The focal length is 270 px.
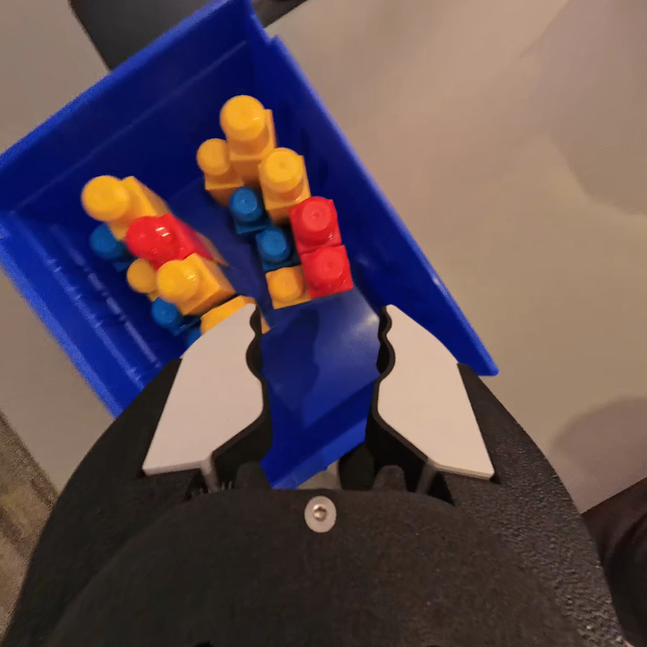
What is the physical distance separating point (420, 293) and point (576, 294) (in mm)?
202

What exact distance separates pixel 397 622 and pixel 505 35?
16.29 inches

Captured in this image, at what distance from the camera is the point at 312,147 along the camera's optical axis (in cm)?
19.6

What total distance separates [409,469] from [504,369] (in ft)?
0.86

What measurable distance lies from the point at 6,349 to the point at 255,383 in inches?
13.49

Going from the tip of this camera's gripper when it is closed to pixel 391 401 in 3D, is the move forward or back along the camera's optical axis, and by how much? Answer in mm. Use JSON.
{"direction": "back", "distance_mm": 67}

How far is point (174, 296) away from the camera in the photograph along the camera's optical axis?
0.17 metres

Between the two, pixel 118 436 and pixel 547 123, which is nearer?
pixel 118 436

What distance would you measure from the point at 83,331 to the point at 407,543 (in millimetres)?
221

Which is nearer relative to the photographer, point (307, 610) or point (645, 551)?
point (307, 610)

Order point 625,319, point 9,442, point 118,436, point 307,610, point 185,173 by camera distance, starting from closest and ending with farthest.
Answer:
point 307,610 → point 118,436 → point 185,173 → point 625,319 → point 9,442

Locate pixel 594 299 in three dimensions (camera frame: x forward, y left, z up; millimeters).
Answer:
(271, -270, 24)

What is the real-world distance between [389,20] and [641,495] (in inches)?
22.54

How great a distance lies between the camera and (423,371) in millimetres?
88

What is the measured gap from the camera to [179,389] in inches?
3.10

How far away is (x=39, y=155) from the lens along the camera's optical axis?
167 mm

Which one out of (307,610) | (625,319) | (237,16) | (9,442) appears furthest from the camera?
(9,442)

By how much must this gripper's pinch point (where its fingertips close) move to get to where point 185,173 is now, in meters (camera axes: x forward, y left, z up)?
(0.100, 0.124, 0.127)

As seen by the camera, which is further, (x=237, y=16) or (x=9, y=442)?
(x=9, y=442)

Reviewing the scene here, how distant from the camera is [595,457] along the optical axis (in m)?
0.28

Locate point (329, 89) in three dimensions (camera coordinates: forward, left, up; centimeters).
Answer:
(25.7, -0.5, 22.2)

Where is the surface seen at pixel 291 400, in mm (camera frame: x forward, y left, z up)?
(272, 32, -78)

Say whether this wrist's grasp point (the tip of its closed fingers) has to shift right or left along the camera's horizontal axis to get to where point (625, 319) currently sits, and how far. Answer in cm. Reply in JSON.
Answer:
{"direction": "right", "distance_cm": 30.4}

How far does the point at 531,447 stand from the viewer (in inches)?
2.59

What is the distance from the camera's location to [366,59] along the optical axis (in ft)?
0.84

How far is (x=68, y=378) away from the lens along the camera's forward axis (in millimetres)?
267

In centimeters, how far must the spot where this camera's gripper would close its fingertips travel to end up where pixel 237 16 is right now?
18.8
